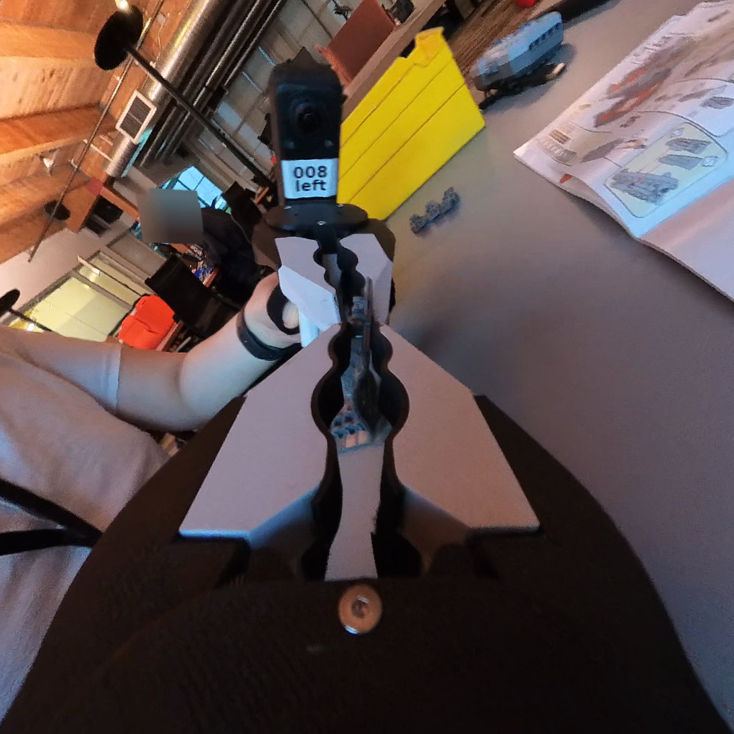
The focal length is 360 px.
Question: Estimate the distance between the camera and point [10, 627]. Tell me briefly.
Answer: Maybe 236 millimeters.

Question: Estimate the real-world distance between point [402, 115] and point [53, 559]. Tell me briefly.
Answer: Estimated: 507 millimeters.

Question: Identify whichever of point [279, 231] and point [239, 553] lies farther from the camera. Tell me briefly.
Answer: point [279, 231]

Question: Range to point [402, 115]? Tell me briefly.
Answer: Roughly 384 millimeters.

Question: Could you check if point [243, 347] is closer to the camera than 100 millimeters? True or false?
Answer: False

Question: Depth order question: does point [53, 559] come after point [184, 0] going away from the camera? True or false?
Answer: False

